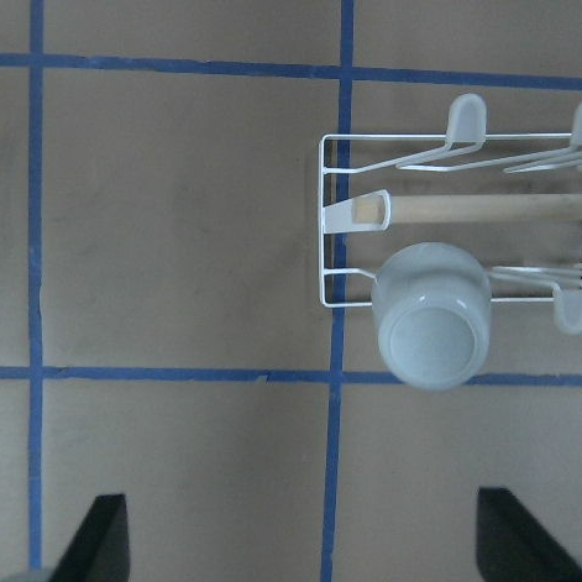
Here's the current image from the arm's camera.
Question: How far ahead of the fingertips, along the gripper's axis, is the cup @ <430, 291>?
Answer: Looks like 6.0 in.

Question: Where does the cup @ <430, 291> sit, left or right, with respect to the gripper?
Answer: For the cup @ <430, 291>, it's right.

